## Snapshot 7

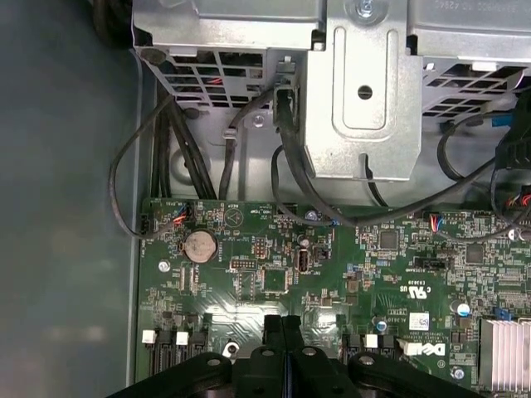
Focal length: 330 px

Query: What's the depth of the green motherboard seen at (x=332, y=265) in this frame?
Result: 21.5 centimetres.
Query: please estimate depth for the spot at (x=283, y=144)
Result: 14.8 centimetres.
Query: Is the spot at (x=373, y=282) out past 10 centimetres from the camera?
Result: Yep.
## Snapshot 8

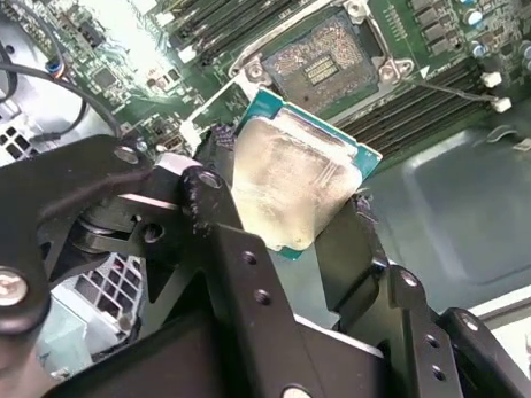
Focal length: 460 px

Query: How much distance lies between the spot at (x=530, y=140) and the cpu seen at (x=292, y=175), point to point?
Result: 20.6 centimetres.
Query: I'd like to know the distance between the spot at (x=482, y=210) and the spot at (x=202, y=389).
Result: 24.1 centimetres.
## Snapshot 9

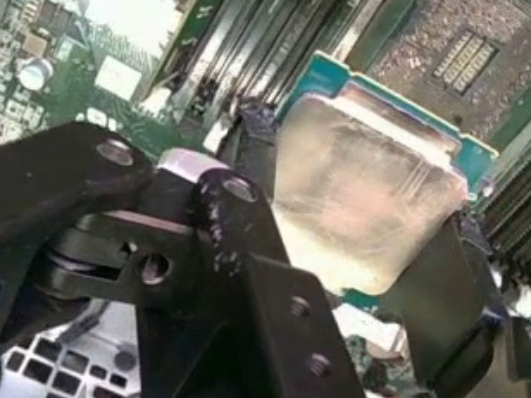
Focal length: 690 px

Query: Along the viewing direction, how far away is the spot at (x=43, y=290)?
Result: 9.8 centimetres.
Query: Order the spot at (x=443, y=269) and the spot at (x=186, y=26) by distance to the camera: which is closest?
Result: The spot at (x=443, y=269).
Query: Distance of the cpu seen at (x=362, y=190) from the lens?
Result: 14.5 centimetres.
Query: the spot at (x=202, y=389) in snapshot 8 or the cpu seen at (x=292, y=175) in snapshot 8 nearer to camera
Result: The spot at (x=202, y=389) in snapshot 8.
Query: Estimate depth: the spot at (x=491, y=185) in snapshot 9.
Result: 24.7 centimetres.
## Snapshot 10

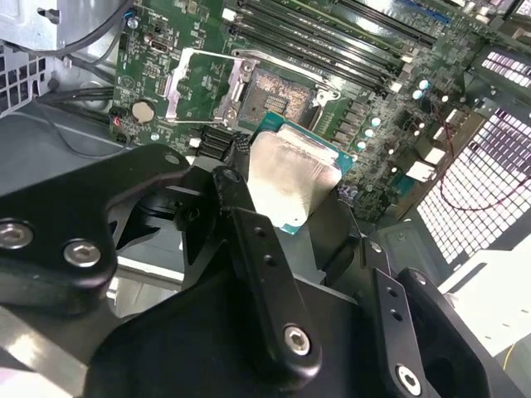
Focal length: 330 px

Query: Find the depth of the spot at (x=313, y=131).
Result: 31.8 centimetres.
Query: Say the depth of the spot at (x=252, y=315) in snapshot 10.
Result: 6.6 centimetres.
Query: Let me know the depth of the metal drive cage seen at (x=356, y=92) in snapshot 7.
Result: 13.5 centimetres.
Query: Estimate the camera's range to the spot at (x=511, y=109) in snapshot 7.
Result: 19.3 centimetres.
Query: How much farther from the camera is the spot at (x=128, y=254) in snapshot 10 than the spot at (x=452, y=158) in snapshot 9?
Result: 7.8 centimetres.
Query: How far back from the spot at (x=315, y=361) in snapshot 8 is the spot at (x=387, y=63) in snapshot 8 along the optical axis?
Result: 21.0 centimetres.
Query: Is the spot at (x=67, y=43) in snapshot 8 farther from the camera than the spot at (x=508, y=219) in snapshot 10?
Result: Yep.
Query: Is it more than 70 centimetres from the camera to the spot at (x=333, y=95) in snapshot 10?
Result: Nope.
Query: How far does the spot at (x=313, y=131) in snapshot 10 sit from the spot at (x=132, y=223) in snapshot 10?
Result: 24.6 centimetres.
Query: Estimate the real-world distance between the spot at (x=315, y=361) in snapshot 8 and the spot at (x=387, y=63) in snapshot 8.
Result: 24.8 centimetres.
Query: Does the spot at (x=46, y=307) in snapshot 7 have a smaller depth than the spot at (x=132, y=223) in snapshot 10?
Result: Nope.
